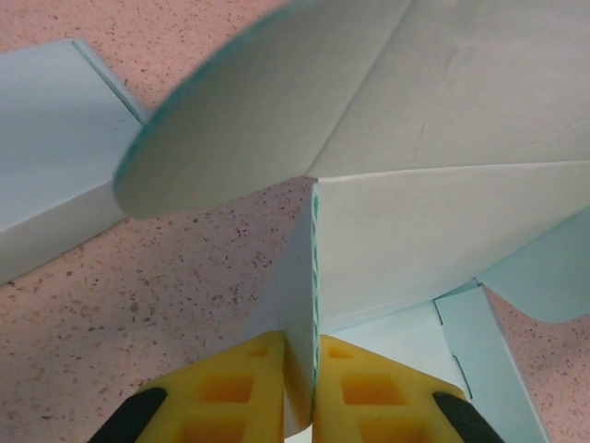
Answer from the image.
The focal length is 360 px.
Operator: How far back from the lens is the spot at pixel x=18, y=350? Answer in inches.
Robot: 6.6 in.
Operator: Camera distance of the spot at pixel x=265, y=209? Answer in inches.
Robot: 9.7 in.
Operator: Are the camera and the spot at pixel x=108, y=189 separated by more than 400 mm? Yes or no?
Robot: No.
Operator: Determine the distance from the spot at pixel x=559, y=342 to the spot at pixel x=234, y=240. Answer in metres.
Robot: 0.248 m.
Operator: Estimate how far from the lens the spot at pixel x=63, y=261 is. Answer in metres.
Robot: 0.193 m.
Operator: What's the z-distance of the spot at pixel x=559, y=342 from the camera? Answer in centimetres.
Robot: 26.2 cm.
